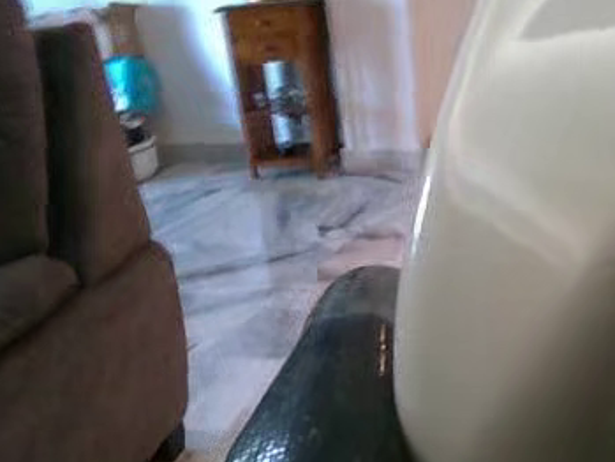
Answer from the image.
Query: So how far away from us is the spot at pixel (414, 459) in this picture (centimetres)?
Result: 6.4 centimetres
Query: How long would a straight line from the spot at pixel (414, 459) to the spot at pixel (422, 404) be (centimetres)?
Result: 0.6 centimetres
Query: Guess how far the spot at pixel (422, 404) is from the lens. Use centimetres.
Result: 6.2 centimetres
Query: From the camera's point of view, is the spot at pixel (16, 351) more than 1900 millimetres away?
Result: Nope
